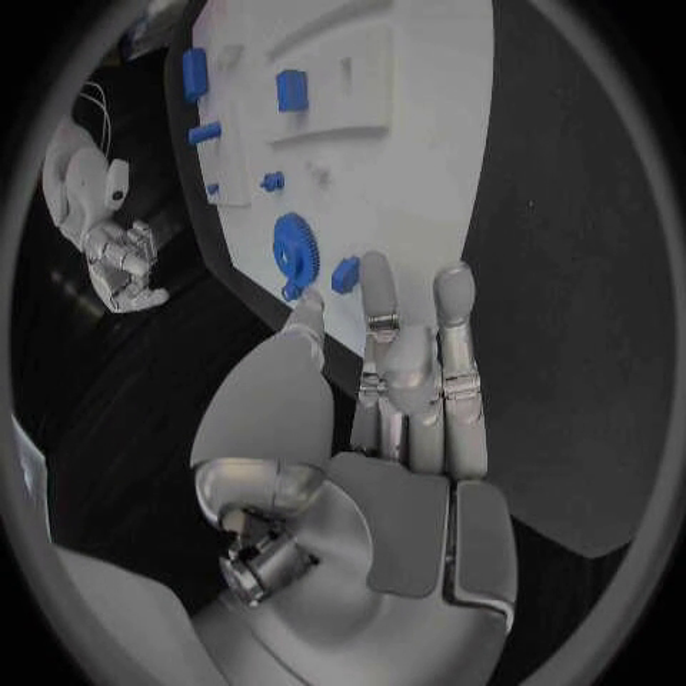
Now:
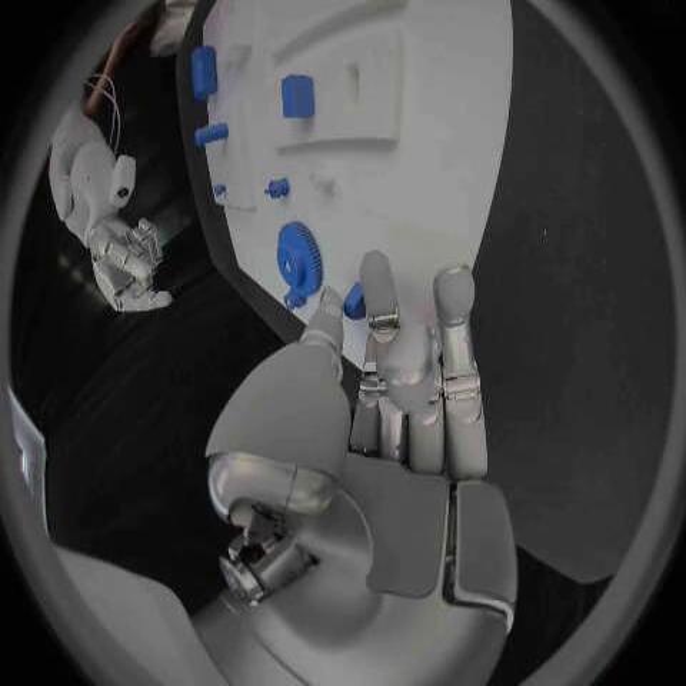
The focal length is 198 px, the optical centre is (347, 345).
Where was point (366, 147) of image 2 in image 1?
[359, 137]
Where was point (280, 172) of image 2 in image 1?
[275, 165]
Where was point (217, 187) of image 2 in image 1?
[210, 187]
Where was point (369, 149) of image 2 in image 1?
[362, 138]
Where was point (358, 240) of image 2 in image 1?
[353, 227]
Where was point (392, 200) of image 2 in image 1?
[385, 186]
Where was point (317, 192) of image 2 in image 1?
[312, 182]
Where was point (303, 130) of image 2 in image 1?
[297, 123]
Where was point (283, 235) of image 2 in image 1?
[279, 227]
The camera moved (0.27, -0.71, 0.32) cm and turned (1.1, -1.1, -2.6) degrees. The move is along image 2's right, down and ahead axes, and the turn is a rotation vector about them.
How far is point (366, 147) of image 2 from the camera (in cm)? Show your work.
Match in image 1: (359, 137)
Lens distortion: small
Corrected for the turn = (359, 137) rotated by (-1.1, 1.1, 2.6) degrees = (372, 145)
Parallax in x = 372 − 366 = 6 px, too small to triangulate
Depth ≈ 10.1 cm
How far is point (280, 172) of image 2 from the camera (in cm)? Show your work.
Match in image 1: (275, 165)
Lens distortion: too large to triangulate
Depth ≈ 15.5 cm
